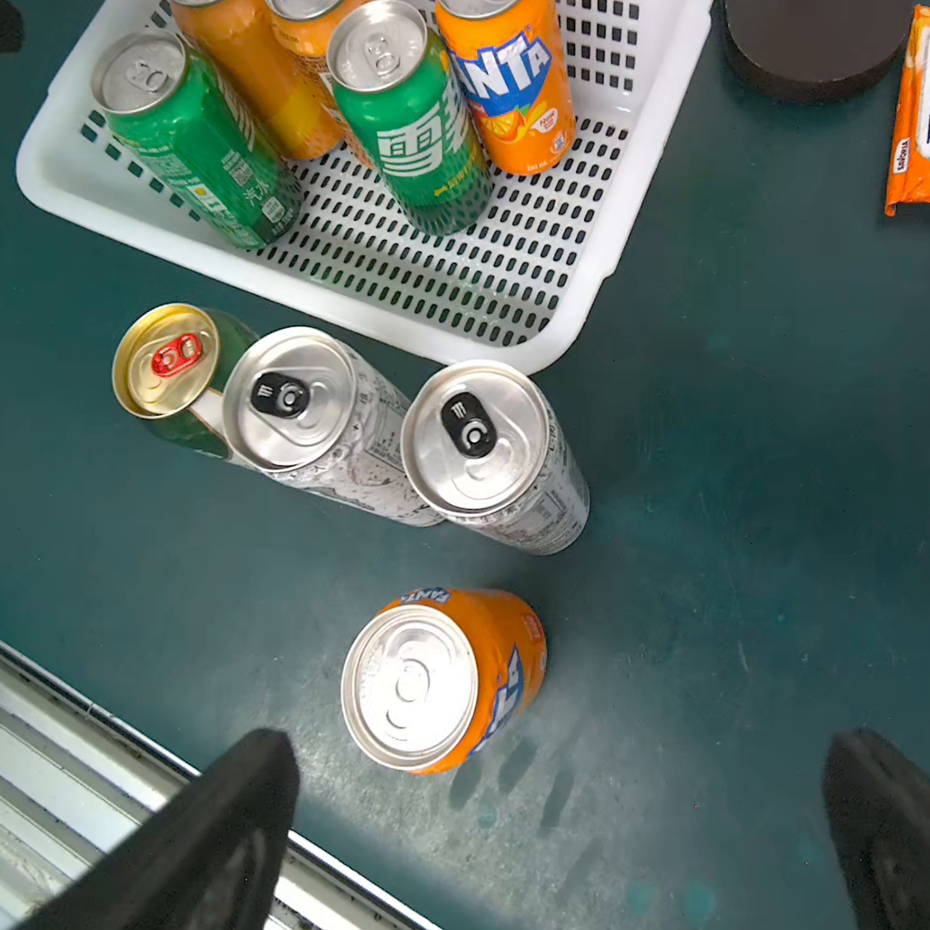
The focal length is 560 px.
- If the green can at pixel (177, 115) gets towed away from the middle of the image, which side goes last, left or right?
A) left
B) right
- B
- If this photo were flipped upside down, would the drink can at pixel (446, 661) appear below the green can at pixel (177, 115)?
A) yes
B) no
- B
- If a vertical line is drawn on the image halfway between the orange Fanta can at pixel (496, 1) and the green can at pixel (177, 115), is the orange Fanta can at pixel (496, 1) to its left or right?
A) right
B) left
- A
